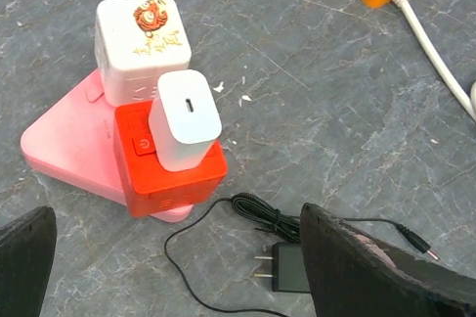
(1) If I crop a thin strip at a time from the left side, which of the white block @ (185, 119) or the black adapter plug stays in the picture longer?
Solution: the black adapter plug
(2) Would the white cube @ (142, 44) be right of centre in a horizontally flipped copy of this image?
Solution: yes
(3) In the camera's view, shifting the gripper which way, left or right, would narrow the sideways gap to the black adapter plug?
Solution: right
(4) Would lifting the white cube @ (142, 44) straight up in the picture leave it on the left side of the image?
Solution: yes
